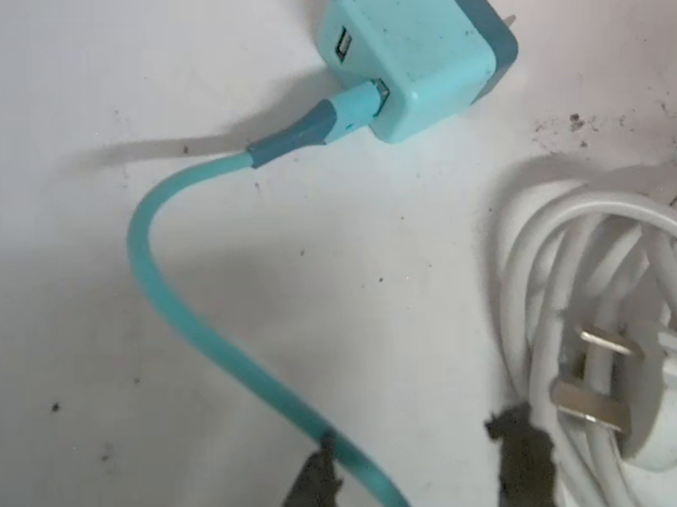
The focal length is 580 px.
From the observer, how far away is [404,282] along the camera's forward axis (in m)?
0.155

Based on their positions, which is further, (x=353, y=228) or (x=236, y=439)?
(x=353, y=228)

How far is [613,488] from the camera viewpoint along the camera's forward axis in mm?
141

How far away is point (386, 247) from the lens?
0.157m

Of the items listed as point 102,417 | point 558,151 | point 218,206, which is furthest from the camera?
point 558,151

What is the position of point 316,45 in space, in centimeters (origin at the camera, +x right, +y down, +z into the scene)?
(-0.6, -6.0, 17.4)

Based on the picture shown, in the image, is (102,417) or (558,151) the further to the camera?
(558,151)

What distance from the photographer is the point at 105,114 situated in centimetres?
14.9

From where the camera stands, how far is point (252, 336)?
140 mm

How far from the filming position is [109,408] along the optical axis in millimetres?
129

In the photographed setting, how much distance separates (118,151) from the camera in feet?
0.480

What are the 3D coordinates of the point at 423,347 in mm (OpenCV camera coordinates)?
(22, 21, 150)

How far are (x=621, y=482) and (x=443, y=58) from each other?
108 millimetres

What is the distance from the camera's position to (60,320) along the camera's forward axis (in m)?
0.132

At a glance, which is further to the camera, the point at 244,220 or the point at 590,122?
the point at 590,122

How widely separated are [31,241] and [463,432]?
0.343ft

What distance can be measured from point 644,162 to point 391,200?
0.100m

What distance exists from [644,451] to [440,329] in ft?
0.173

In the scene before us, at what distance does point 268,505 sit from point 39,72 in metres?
0.108

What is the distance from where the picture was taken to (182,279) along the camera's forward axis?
0.141 metres

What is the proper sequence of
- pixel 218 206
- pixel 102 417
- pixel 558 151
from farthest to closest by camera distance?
pixel 558 151, pixel 218 206, pixel 102 417

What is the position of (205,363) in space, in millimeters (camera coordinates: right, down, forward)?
(-28, 21, 136)
